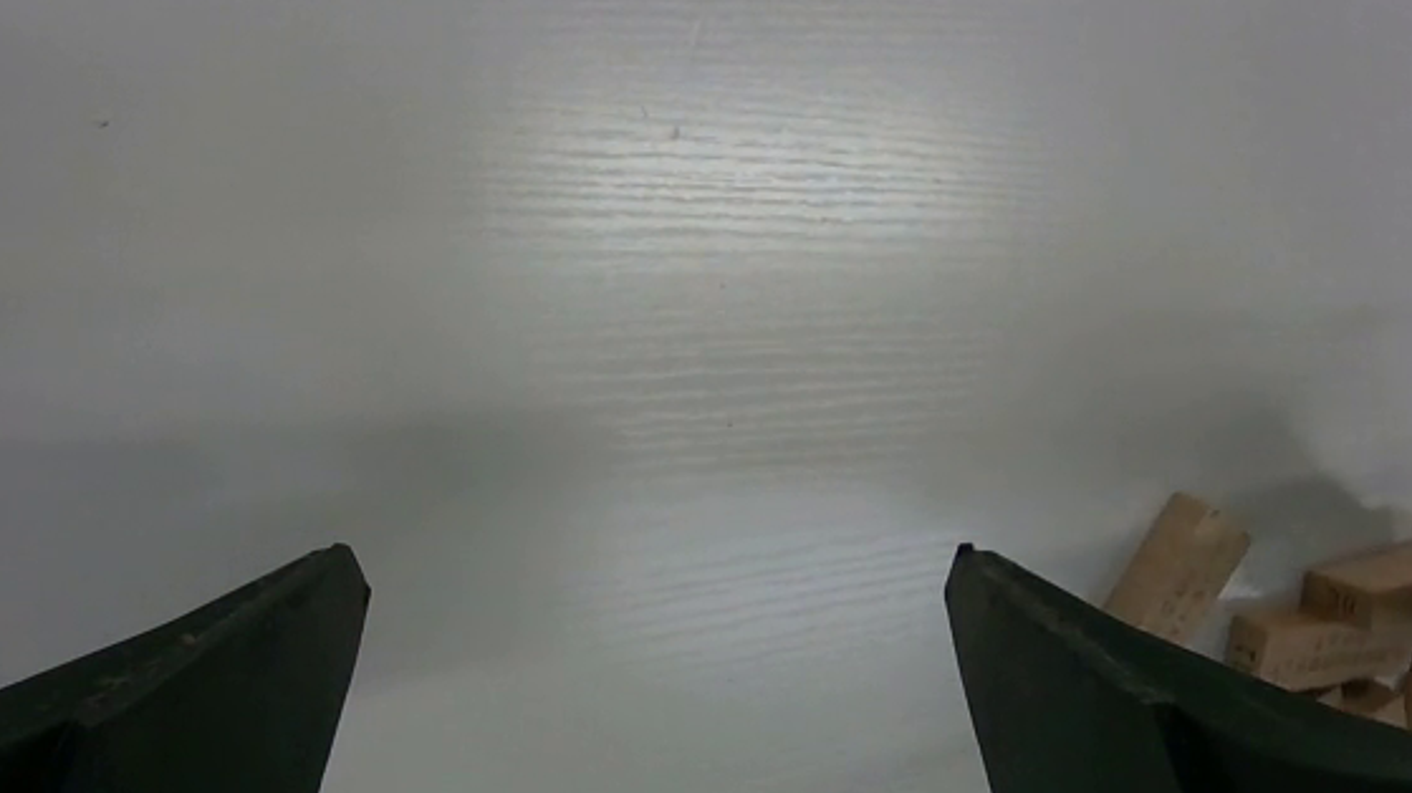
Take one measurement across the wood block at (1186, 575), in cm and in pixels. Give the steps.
Physical size ≈ 2.9 cm
Opposite edges: (1139, 546), (1218, 595)
Size in pixels = sqrt((1218 - 1139)^2 + (595 - 546)^2) = 93 px
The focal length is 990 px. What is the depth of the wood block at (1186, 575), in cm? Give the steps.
Depth = focal length * physical size / size in pixels = 990 * 2.9 / 93 = 30.9 cm
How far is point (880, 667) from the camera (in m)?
0.29
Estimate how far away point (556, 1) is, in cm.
21.4
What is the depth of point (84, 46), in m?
0.19
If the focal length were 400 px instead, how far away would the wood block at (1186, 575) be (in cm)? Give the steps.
Depth = focal length * physical size / size in pixels = 400 * 2.9 / 93 = 12.5 cm
